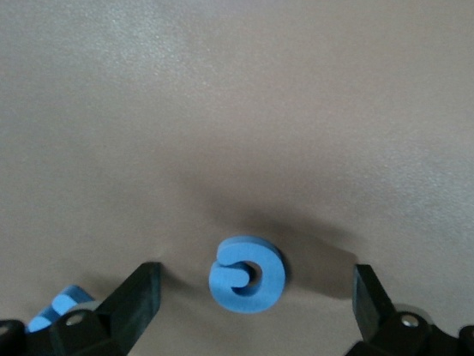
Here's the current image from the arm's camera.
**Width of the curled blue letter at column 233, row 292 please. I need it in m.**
0.032 meters

